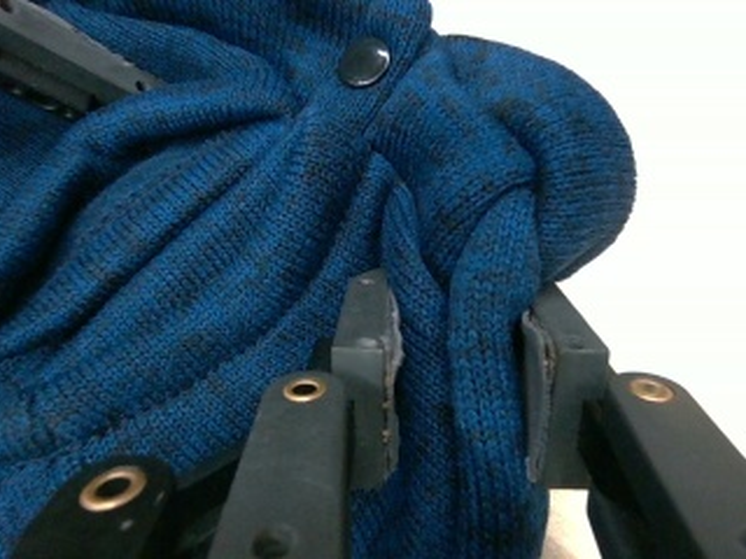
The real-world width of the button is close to 1.0 cm.
